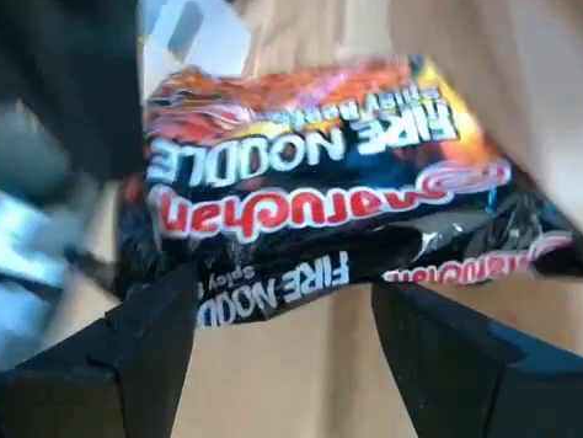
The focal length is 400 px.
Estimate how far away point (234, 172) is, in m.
0.11
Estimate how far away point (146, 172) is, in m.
0.12
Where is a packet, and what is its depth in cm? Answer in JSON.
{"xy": [330, 180], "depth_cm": 10.9}
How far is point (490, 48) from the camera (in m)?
0.17
